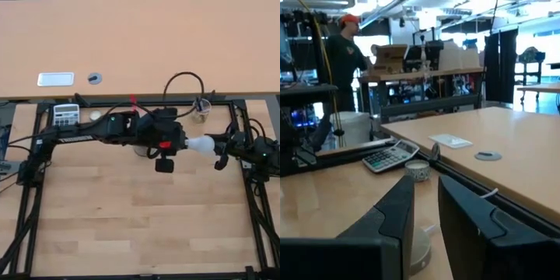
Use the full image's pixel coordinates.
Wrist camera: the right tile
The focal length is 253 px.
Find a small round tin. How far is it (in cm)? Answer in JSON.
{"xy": [417, 170], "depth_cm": 58.6}
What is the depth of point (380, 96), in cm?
241.5
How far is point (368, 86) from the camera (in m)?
2.629
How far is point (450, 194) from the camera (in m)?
0.085
